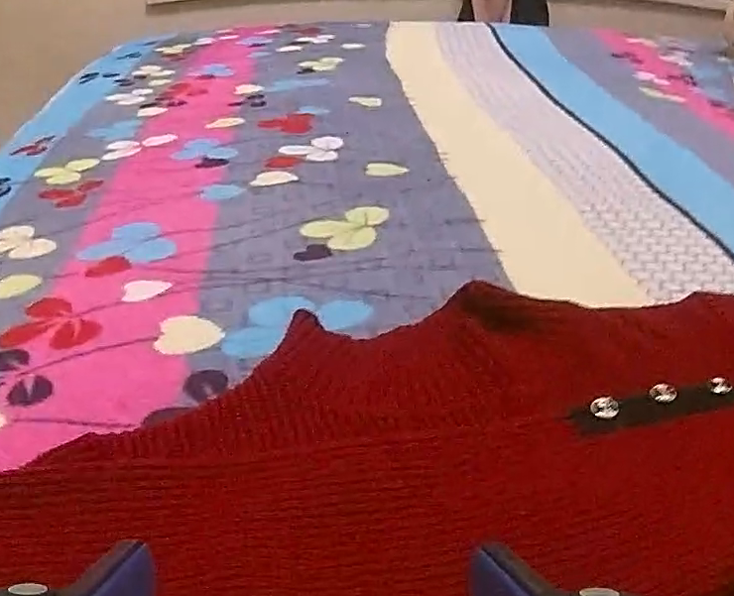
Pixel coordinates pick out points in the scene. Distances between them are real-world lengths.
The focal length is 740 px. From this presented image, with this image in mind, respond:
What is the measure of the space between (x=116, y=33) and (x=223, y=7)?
29.3 centimetres

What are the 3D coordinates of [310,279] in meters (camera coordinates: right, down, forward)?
(-0.037, -0.013, 0.488)

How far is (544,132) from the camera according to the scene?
2.583 feet

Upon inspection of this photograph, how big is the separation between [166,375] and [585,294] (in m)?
0.269

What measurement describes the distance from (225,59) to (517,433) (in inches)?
37.64

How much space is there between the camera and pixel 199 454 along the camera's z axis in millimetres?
303

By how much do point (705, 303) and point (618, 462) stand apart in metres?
0.170

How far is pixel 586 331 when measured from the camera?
39.4 centimetres

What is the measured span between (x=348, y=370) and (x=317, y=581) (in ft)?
0.450

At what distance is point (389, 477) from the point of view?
0.965ft

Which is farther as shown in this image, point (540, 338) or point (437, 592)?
point (540, 338)

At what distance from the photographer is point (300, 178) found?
2.138ft

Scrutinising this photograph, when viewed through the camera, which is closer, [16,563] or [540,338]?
[16,563]

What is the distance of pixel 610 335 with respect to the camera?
393 mm

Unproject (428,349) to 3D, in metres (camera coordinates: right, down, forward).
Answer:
(0.032, 0.027, 0.387)

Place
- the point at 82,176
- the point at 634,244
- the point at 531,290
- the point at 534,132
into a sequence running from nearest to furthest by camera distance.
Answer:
the point at 531,290
the point at 634,244
the point at 82,176
the point at 534,132

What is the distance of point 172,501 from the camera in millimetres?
271

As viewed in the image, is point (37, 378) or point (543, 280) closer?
point (37, 378)

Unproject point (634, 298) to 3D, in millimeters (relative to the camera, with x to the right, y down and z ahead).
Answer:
(176, -2, 467)

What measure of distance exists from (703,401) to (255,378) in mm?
226

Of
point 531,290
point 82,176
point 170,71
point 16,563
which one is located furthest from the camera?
point 170,71

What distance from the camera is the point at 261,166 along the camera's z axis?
0.686 meters

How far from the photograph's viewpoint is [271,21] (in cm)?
188.7
